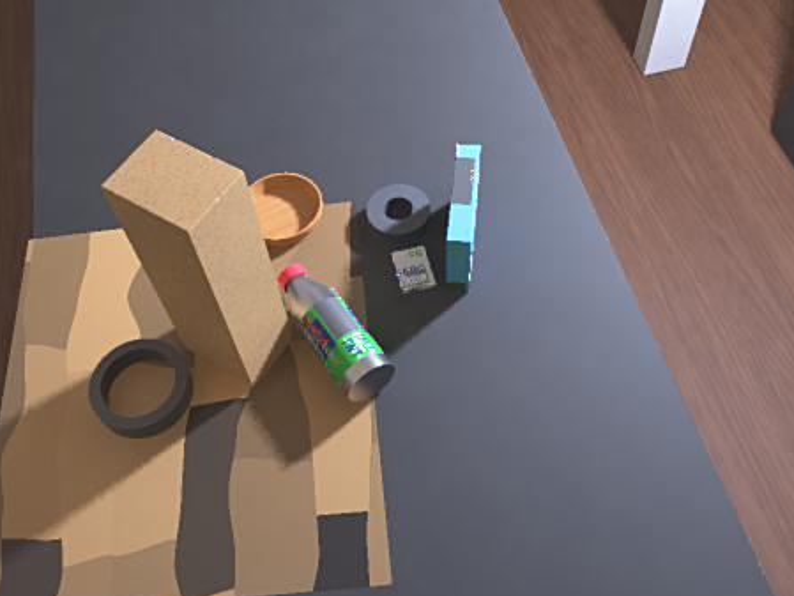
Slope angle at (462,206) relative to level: 0 deg
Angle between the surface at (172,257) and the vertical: 0 deg
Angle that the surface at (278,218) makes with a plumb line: 90 deg
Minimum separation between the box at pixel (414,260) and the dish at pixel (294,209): 0.09 m
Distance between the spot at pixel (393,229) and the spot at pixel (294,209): 0.12 m
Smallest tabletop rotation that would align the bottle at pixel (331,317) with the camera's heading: 30 deg
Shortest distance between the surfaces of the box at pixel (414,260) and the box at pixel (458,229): 0.01 m
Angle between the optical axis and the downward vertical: 33 deg
